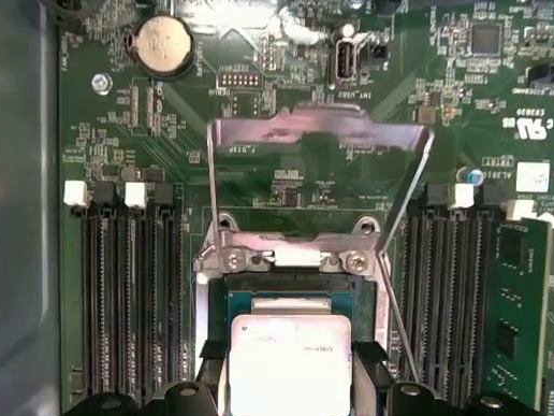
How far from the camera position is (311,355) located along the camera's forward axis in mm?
146

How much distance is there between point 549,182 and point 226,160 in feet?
0.429

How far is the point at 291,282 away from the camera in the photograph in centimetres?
15.6

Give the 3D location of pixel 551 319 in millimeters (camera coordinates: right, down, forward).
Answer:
(114, 46, 179)

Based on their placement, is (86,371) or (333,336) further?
(86,371)

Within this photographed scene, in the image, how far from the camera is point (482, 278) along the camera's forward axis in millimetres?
171

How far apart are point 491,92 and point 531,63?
0.066 feet

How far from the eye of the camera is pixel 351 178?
0.550 feet

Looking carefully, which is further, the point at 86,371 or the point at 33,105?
the point at 86,371

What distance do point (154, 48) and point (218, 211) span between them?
6.5cm

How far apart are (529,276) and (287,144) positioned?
0.098m

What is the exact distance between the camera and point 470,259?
0.169 m

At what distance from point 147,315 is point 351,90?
11.8 cm

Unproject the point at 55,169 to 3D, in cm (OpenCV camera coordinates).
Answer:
(-8.5, -1.5, 15.9)

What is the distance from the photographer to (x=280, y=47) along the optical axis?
161 millimetres

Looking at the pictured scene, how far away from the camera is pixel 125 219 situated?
160 millimetres

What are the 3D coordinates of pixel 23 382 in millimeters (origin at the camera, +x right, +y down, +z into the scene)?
(-88, 60, 145)

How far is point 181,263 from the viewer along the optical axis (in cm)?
16.6

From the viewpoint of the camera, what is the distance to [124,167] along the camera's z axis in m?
0.162

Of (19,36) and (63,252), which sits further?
(63,252)
